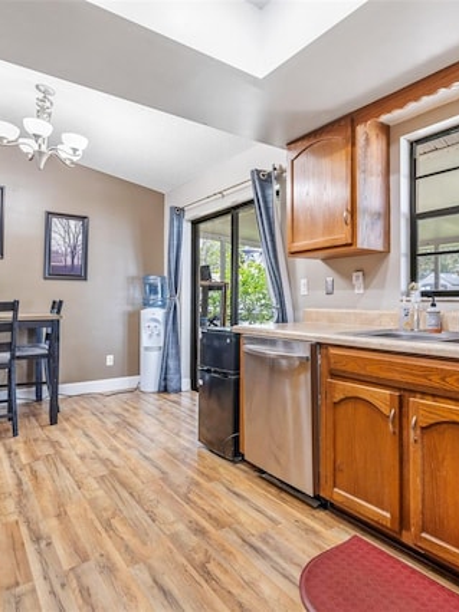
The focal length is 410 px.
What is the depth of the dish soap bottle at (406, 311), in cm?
233.6
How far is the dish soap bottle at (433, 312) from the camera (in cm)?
217.6
